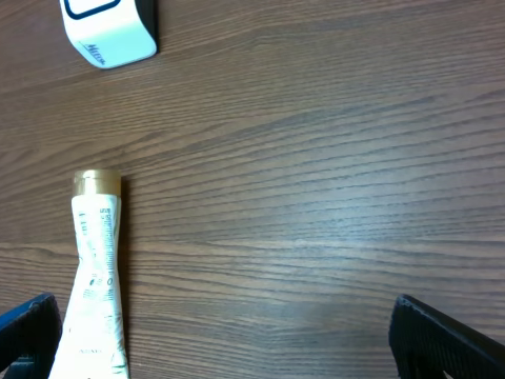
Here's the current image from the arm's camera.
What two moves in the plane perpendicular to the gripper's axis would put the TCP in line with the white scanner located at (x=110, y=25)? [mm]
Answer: Move the gripper 119 millimeters to the left and 78 millimeters up.
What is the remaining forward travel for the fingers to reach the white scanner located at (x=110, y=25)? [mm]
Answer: I'd say 318 millimeters.
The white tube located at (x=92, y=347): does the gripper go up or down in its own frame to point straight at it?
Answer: For pointing at the white tube located at (x=92, y=347), the required vertical shift in the tool frame is down.
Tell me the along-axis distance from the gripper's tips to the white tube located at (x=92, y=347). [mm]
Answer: 148 millimeters in the pointing direction.
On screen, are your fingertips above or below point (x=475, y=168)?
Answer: In the shot, the fingertips are below point (x=475, y=168).
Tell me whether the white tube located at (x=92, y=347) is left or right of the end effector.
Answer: Left, that's it.
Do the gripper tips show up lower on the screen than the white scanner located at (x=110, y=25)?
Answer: Yes.
